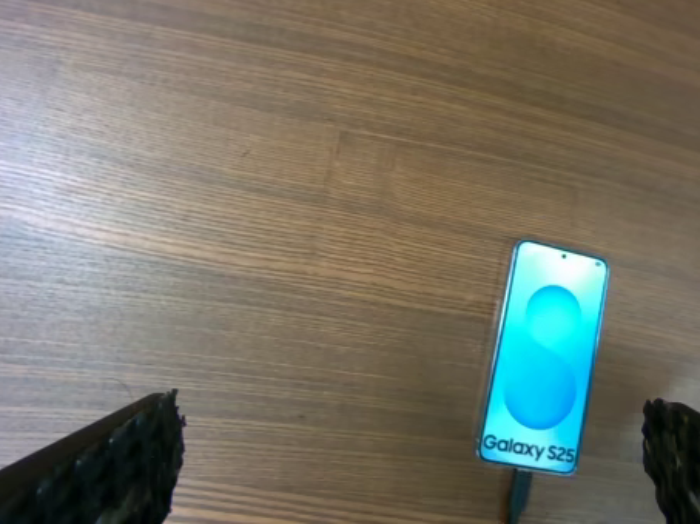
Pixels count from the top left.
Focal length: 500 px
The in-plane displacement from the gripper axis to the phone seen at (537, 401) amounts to 7.5 cm right and 16.2 cm down.
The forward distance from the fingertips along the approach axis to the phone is 17.8 cm.
